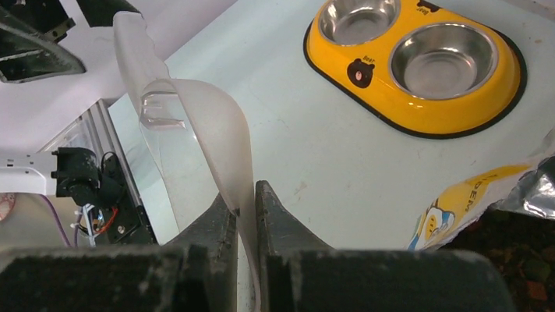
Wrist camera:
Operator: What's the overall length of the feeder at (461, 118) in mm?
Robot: Roughly 342 mm at its longest.
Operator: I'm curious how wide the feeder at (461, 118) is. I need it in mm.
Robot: 202 mm or so.
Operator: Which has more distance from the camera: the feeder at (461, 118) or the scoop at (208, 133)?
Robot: It would be the feeder.
